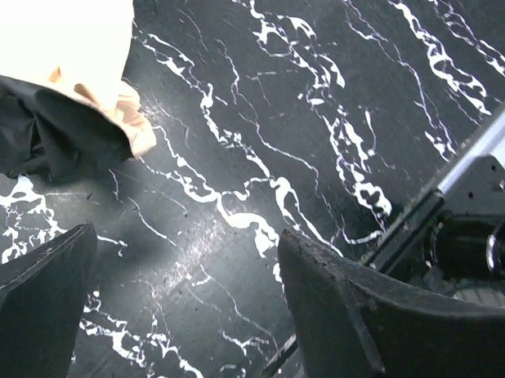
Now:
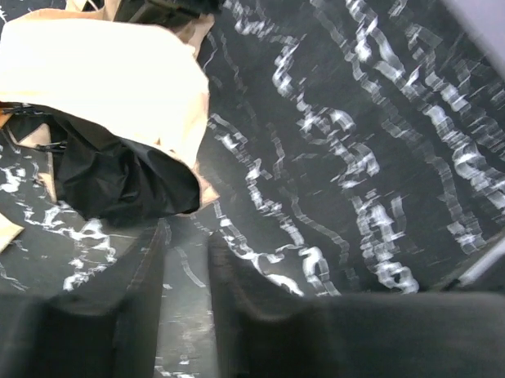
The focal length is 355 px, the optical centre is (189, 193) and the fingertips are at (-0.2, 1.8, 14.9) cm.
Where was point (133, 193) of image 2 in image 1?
[42, 144]
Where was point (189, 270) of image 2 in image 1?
[145, 222]
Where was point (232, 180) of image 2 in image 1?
[182, 112]
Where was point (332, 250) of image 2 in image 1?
[302, 177]
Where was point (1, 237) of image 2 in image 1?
out of view
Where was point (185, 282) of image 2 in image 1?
[144, 235]
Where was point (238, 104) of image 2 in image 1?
[180, 18]
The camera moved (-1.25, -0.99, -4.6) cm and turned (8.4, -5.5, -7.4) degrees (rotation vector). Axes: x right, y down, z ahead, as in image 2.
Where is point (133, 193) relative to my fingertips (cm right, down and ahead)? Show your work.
In image 1: (42, 144)
Lens distortion: small
Corrected for the turn = (42, 144) rotated by (-8.4, 5.5, 7.4) degrees = (86, 181)
Parallax in x = 86 - 133 = -47 px
Pixels from centre = 86 - 189 = -103 px
Depth = (focal length · move right - pixels from centre · move ahead) / parallax = (355 · (-1.25) - (-103) · (-4.6)) / (-47) = (-443.75 - 473.8) / (-47) = -917.55 / (-47) = 19.5 cm
Right of the camera = (x - centre x) · depth / focal length = (133 - 189) · 19.5 / 355 = -3.1 cm
Down from the camera = (y - centre y) · depth / focal length = (193 - 193) · 19.5 / 355 = 0.0 cm
From the fingertips = (right, down, depth) - fingertips = (-3.1, 0.0, 19.5) - (-0.2, 1.8, 14.9) = (-2.9, -1.8, 4.6) cm
Between the fingers? no
